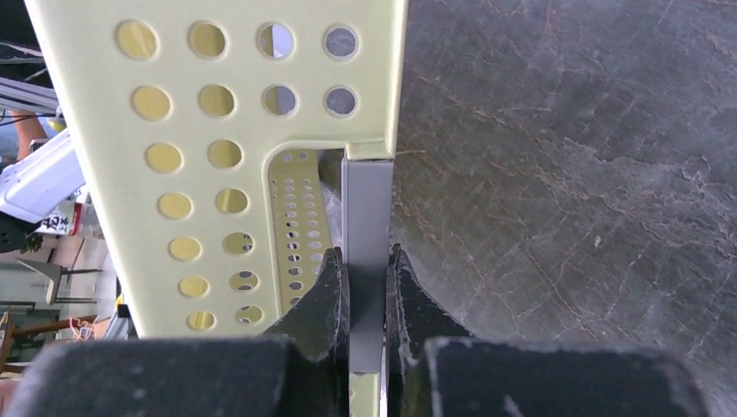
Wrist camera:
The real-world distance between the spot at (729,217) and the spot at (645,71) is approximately 0.082 metres.
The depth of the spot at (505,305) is 0.247 metres.
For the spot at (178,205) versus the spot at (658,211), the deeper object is the spot at (658,211).
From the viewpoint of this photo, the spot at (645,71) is 0.212 metres away.
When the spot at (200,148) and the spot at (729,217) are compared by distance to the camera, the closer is the spot at (200,148).
